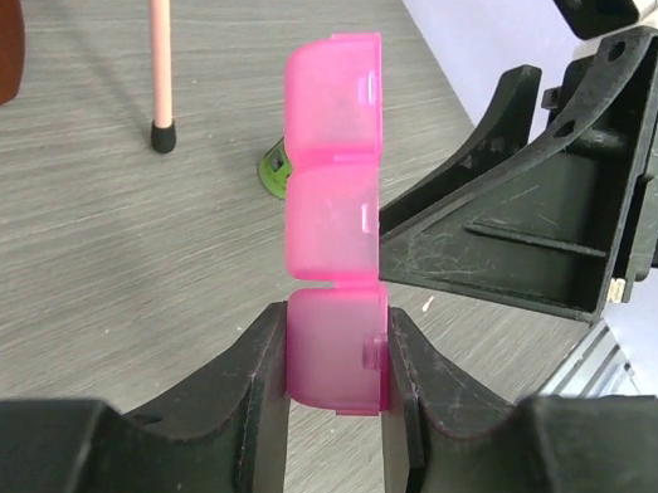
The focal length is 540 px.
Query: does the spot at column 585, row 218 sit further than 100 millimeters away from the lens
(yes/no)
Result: Yes.
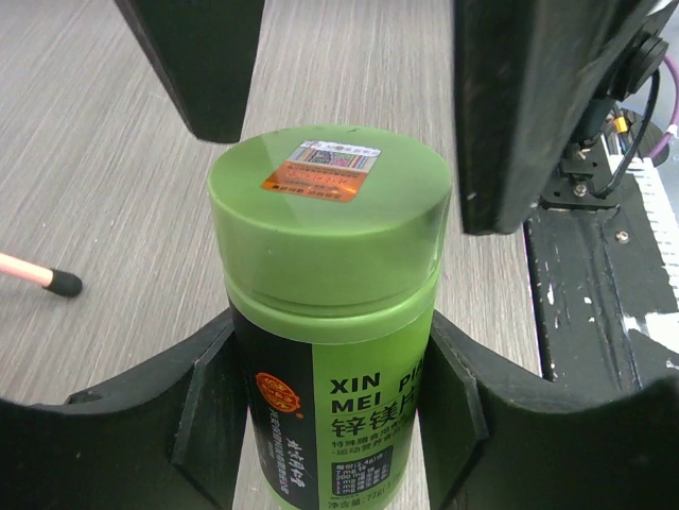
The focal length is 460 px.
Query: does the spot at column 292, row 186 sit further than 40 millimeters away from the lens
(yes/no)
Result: Yes.
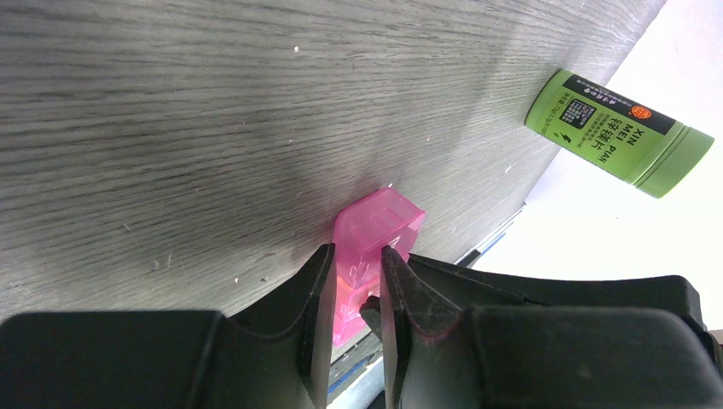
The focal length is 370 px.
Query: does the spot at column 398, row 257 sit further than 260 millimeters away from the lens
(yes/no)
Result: No.
